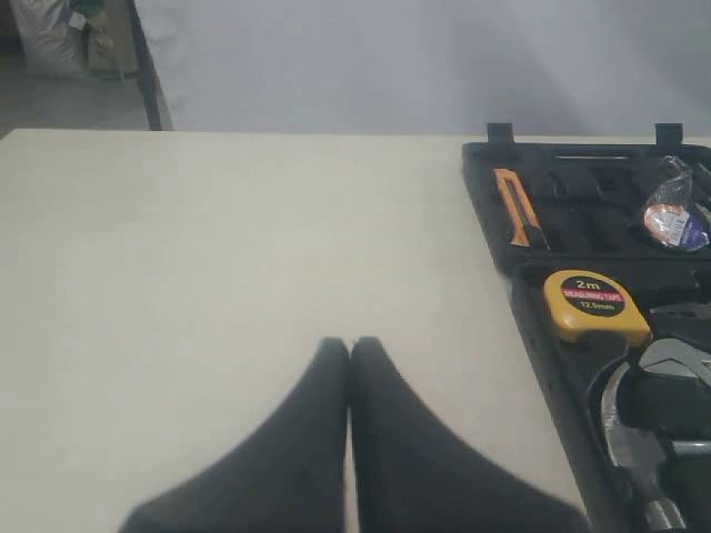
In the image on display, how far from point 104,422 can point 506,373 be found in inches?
9.89

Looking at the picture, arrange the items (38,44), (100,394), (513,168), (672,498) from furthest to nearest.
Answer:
(38,44) → (513,168) → (100,394) → (672,498)

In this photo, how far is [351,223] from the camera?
475 millimetres

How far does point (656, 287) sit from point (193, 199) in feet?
1.26

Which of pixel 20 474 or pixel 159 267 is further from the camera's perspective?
pixel 159 267

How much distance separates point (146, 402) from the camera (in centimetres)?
34.6

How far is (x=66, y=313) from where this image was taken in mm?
403

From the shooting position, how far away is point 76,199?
0.52 meters

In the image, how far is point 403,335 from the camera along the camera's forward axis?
37.8 cm

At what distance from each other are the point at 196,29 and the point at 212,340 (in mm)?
513

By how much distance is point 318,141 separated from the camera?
0.58 meters

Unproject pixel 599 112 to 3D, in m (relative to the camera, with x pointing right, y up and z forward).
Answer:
(0.321, 0.169, 0.720)

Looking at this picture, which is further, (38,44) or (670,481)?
(38,44)

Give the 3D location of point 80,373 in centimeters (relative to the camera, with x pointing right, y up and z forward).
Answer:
(-18.0, -8.7, 36.5)

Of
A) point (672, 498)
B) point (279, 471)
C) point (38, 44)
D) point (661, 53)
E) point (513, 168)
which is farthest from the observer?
point (38, 44)

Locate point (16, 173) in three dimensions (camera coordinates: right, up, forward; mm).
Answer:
(-336, 68, 551)

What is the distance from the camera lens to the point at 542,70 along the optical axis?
697 mm

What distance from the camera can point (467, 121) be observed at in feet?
2.48

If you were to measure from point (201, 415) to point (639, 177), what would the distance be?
16.16 inches

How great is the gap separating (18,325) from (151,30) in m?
0.50

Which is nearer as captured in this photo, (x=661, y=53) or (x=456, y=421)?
(x=456, y=421)

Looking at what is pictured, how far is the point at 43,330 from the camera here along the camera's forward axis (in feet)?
1.29

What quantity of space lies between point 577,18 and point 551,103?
0.10 m
